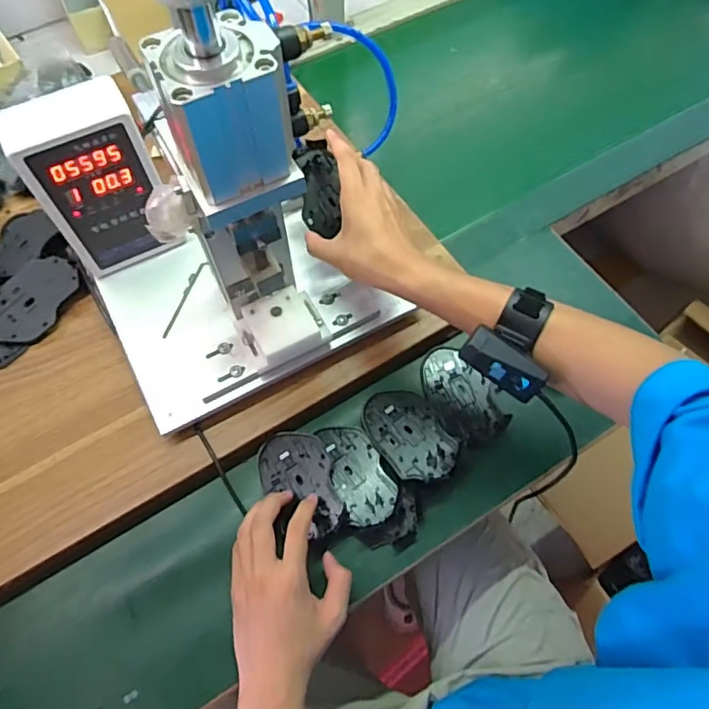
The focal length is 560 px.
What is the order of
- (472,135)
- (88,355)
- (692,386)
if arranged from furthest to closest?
1. (472,135)
2. (88,355)
3. (692,386)

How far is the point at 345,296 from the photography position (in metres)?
0.594

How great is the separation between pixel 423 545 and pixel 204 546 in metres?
0.215

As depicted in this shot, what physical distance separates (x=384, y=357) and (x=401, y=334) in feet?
0.105

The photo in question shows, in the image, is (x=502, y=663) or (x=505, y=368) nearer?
(x=505, y=368)

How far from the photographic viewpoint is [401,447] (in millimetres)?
564

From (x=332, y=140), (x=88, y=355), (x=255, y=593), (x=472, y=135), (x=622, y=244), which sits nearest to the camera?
(x=255, y=593)

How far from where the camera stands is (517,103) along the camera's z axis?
79.0 centimetres

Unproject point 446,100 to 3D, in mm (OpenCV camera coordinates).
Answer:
(132, -366, 800)

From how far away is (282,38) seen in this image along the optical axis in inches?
12.56

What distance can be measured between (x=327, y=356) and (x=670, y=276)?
126.9 centimetres

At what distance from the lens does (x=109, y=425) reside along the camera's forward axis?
0.571 meters

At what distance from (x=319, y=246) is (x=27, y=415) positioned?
349 millimetres

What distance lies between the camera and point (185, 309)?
1.973 feet

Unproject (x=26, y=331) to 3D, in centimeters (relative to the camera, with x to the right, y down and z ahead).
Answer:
(-36.0, -2.6, 60.9)

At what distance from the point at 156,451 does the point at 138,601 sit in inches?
5.50

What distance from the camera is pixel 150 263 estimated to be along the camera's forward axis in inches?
24.61

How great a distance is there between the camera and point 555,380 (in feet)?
1.533

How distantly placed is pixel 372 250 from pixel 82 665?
45.3cm

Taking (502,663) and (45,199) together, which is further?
(502,663)

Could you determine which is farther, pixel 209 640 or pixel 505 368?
pixel 209 640

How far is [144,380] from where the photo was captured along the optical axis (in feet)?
1.852

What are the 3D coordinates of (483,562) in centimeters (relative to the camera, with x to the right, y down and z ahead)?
(16.0, 25.8, 68.9)
